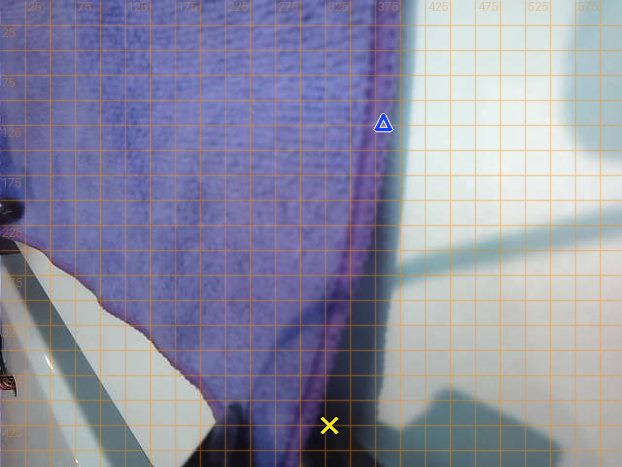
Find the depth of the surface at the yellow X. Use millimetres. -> 86 millimeters
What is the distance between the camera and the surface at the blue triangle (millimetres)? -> 81 millimeters
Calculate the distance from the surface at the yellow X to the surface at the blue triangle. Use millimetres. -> 59 millimeters
